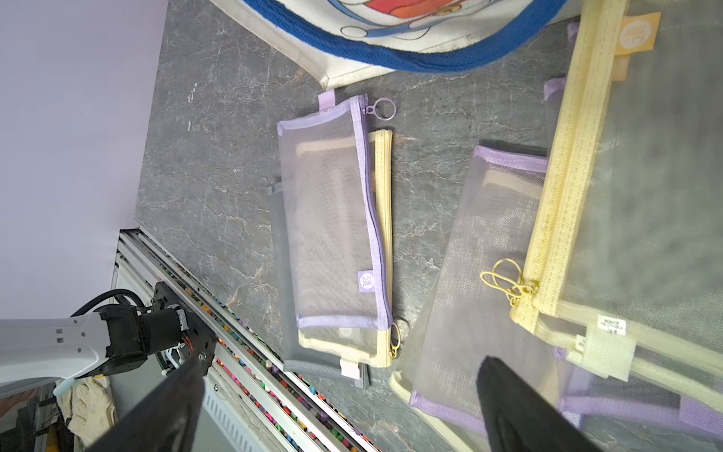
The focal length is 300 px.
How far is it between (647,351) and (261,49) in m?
0.482

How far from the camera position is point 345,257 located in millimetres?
339

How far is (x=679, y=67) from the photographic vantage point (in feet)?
0.611

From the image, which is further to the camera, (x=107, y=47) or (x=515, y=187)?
(x=107, y=47)

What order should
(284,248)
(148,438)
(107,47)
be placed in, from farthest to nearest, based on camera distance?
(107,47)
(284,248)
(148,438)

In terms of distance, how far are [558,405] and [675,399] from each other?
6.3 cm

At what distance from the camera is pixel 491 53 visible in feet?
0.630

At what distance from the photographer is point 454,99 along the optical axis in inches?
10.86

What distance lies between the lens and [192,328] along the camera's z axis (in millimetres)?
494

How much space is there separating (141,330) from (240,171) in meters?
0.272

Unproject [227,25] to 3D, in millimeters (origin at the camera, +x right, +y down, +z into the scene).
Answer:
(-213, -297, 445)

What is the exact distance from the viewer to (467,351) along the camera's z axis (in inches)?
10.90

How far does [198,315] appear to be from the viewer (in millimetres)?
497

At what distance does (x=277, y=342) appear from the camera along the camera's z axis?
0.403 m

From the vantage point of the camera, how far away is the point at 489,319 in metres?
0.267

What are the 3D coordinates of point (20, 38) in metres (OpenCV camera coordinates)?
(-0.553, -0.283, 0.430)

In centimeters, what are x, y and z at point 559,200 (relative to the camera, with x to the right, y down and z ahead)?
(13.4, -1.7, 21.7)

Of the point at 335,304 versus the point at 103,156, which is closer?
the point at 335,304

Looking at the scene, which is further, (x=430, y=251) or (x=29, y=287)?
(x=29, y=287)

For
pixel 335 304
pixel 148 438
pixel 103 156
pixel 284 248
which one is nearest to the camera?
pixel 148 438

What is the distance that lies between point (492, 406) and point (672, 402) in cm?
20.4

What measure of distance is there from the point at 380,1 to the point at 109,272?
32.22 inches
